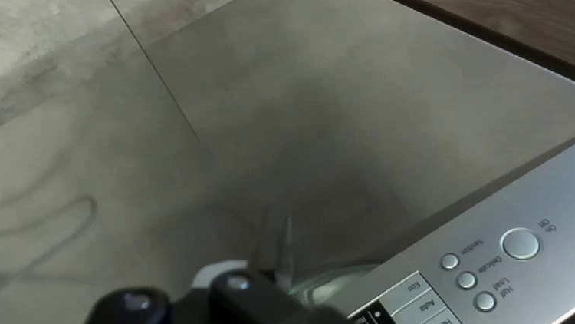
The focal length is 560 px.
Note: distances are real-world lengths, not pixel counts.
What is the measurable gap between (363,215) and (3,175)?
1.664 feet

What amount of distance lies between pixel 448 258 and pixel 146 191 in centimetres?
32.4

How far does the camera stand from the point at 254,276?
0.121m

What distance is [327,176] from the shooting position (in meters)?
0.465

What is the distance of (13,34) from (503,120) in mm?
741

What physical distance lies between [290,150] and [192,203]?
0.099 m

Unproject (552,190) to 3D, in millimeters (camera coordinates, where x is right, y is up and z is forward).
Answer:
(170, -19, 348)

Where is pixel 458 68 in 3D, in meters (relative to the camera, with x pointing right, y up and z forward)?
(0.159, 0.087, 0.510)

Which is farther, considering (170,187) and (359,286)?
(170,187)

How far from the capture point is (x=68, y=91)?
86.4 cm

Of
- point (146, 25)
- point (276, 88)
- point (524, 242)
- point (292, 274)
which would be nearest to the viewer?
point (524, 242)

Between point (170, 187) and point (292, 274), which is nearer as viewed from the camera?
point (292, 274)

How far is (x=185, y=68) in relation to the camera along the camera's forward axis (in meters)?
0.755

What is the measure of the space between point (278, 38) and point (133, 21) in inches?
12.58

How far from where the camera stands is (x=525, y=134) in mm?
409

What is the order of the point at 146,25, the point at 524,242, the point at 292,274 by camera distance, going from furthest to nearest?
1. the point at 146,25
2. the point at 292,274
3. the point at 524,242

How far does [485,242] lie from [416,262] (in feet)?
0.145

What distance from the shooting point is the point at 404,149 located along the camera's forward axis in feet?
1.481

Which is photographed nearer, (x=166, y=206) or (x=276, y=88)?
(x=166, y=206)

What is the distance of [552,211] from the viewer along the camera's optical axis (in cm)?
33.7

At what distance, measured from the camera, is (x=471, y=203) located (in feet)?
1.240

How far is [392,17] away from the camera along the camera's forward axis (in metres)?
0.638

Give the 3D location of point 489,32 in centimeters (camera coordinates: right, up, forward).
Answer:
(20.0, 12.8, 53.9)
